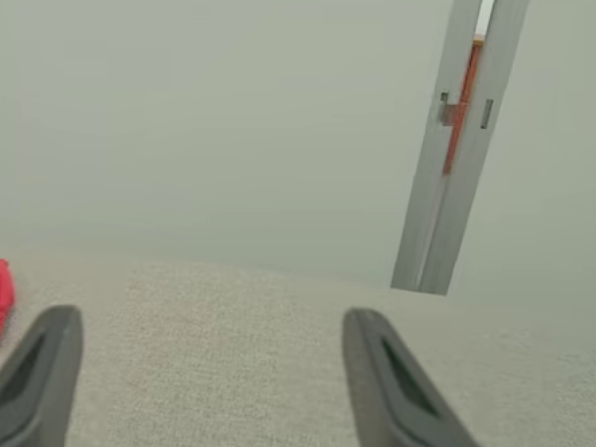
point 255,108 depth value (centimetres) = 84.6
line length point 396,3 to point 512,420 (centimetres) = 56.0
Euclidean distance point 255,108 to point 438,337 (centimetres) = 45.3
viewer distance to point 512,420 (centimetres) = 39.3
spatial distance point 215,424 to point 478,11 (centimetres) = 64.1
